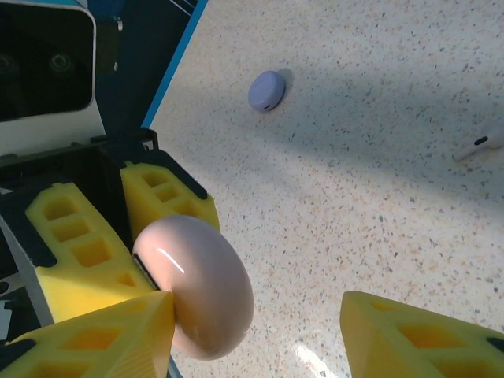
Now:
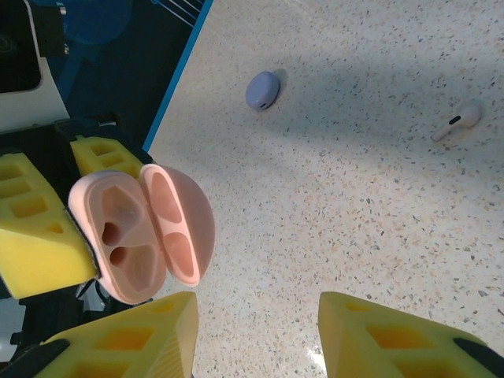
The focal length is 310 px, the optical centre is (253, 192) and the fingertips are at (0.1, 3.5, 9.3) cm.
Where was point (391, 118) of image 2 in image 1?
[408, 131]
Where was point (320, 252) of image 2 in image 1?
[327, 269]
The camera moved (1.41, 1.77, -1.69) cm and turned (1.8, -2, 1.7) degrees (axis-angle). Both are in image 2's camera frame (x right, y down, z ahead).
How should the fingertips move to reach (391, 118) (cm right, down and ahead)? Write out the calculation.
In image 1: (408, 131)
Lens distortion: small
Without the rotation = (408, 131) rotated by (-1.8, 2, -1.7) degrees = (419, 135)
Disparity in x = 419 - 391 = 28 px
Pixels from centre = 419 - 253 = 166 px
Depth = (focal length * move right - pixels from centre * move ahead) / disparity = (310 * 1.41 - 166 * (-1.69)) / 28 = (437.1 - (-280.54)) / 28 = 717.64 / 28 = 25.6 cm
Right of the camera ~ 11.6 cm
Down from the camera ~ -6.2 cm
Offset = (right, down, depth) - fingertips = (11.6, -6.2, 25.6) - (0.1, 3.5, 9.3) = (11.5, -9.7, 16.3) cm
If I closed now, would that point be between the fingertips? no
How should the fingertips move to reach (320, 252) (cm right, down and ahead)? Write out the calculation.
In image 1: (327, 269)
Lens distortion: small
Without the rotation = (327, 269) rotated by (-1.8, 2, -1.7) degrees = (342, 278)
Disparity in y = 278 - 252 = 26 px
Pixels from centre = 278 - 192 = 86 px
Depth = (focal length * move down - pixels from centre * move ahead) / disparity = (310 * 1.77 - 86 * (-1.69)) / 26 = (548.7 - (-145.34)) / 26 = 694.04 / 26 = 26.7 cm
Right of the camera = (x - centre x) * depth / focal length = (320 - 253) * 26.7 / 310 = 5.8 cm
Down from the camera = (y - centre y) * depth / focal length = (252 - 192) * 26.7 / 310 = 5.2 cm
Offset = (right, down, depth) - fingertips = (5.8, 5.2, 26.7) - (0.1, 3.5, 9.3) = (5.7, 1.7, 17.4) cm
If I closed now, would that point be between the fingertips? no
